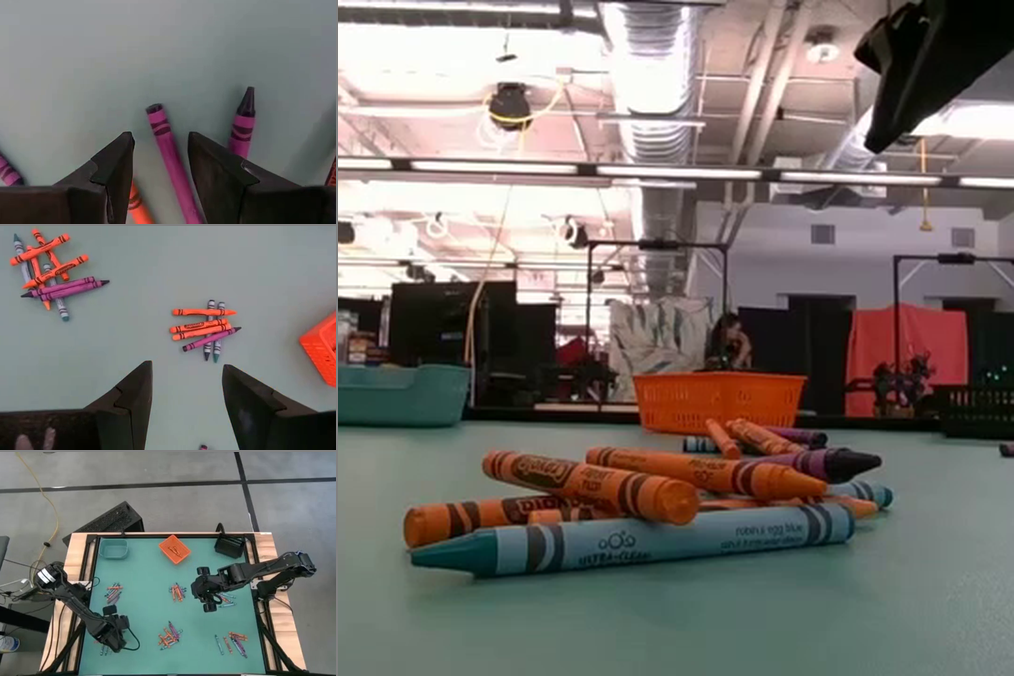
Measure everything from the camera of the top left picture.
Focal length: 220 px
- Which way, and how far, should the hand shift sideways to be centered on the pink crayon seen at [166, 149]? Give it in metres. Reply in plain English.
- For the pink crayon seen at [166, 149]: 0.003 metres to the right.
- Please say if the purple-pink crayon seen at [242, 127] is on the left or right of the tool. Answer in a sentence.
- I'd say right.
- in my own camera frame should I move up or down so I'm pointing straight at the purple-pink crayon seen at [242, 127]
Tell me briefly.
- Up.
